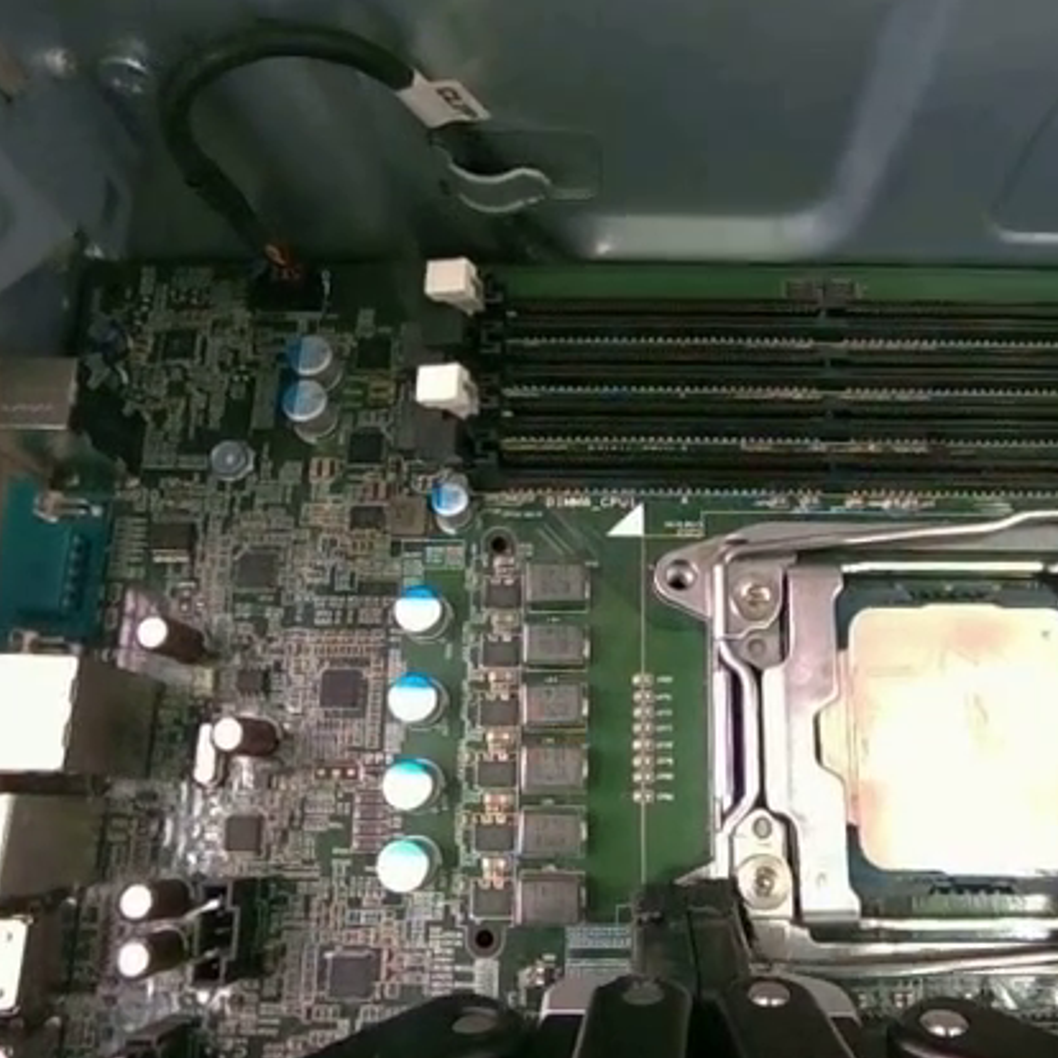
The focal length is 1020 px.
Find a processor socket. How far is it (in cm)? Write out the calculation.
Position in the image: (964, 775)
Endpoints: (958, 526), (978, 967)
Apparent size = √((978 - 958)² + (967 - 526)²) = 441 px
Real size ≈ 7.3 cm
Depth = focal length · real size / apparent size = 1020 · 7.3 / 441 = 16.9 cm
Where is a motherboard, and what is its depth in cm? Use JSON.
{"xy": [476, 678], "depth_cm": 17.5}
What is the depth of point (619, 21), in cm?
14.4
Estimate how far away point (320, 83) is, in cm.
15.1
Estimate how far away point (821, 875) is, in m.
0.160
